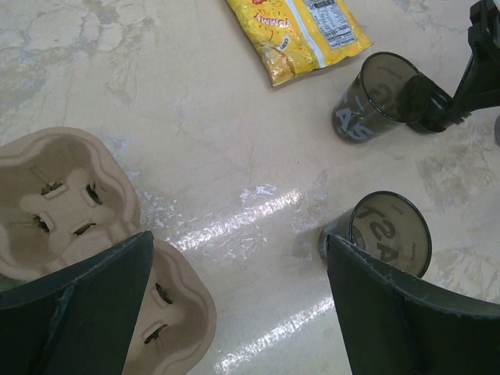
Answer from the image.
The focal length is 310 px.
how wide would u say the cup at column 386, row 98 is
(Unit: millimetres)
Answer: 77 millimetres
